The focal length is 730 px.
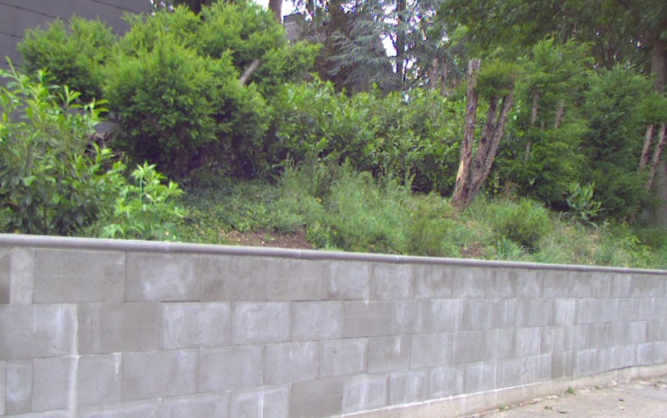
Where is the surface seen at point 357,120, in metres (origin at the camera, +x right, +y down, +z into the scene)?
(0.31, -1.20, 10.63)

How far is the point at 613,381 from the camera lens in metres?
7.94

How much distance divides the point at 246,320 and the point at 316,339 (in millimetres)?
639

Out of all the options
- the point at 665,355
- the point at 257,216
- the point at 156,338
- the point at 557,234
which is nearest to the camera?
the point at 156,338

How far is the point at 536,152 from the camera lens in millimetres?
12458

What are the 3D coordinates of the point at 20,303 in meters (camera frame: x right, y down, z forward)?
(-1.46, 0.42, 3.24)

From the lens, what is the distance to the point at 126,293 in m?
3.65

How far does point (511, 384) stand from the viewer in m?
6.49

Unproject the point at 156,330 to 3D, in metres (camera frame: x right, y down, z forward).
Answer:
(-0.95, 0.62, 3.79)

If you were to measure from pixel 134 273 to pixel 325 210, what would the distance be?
438 cm

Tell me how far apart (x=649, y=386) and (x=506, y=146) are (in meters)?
5.79

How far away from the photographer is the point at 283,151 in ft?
31.7

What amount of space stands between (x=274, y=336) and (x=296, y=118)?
5756 mm

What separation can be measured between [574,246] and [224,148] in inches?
231

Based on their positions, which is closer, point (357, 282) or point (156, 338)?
point (156, 338)

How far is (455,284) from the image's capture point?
586cm

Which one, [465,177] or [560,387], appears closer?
[560,387]

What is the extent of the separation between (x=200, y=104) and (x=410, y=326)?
2.52 metres

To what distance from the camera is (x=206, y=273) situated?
404 centimetres

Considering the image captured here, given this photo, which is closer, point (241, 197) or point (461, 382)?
point (461, 382)

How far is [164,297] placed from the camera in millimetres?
3836

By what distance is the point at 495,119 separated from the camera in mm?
10814

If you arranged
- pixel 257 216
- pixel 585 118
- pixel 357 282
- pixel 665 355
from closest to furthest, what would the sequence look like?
1. pixel 357 282
2. pixel 257 216
3. pixel 665 355
4. pixel 585 118
